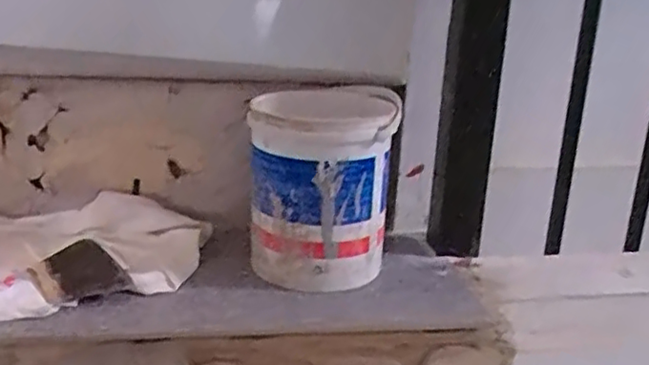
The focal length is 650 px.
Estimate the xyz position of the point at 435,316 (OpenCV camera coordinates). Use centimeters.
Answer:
(12.3, 14.8, 71.4)

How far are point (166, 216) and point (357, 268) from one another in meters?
0.282

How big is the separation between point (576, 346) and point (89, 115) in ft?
2.393

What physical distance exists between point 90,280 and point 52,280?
0.042 metres

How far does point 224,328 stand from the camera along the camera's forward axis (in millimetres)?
700

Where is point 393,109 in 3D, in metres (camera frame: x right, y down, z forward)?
(0.090, -0.095, 0.840)

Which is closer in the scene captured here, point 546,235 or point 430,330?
point 430,330

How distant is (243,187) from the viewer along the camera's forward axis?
91.1 centimetres

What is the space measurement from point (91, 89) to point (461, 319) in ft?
1.818

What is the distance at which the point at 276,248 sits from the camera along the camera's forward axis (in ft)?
2.552

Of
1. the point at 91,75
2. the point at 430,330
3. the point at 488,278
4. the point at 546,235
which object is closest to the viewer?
the point at 430,330

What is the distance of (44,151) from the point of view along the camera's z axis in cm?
87.2

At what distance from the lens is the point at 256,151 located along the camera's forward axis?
0.765 m

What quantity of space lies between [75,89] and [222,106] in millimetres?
192

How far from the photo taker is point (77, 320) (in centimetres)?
67.8

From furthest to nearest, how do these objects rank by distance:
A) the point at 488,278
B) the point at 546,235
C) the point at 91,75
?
1. the point at 546,235
2. the point at 488,278
3. the point at 91,75

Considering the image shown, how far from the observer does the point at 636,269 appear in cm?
95.6

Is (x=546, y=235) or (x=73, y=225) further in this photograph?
(x=546, y=235)

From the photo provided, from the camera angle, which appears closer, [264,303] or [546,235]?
[264,303]

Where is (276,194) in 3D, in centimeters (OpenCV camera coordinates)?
(-5.7, 1.4, 76.2)

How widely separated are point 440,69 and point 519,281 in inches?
13.62

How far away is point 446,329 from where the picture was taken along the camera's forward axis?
70.7cm

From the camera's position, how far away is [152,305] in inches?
29.14
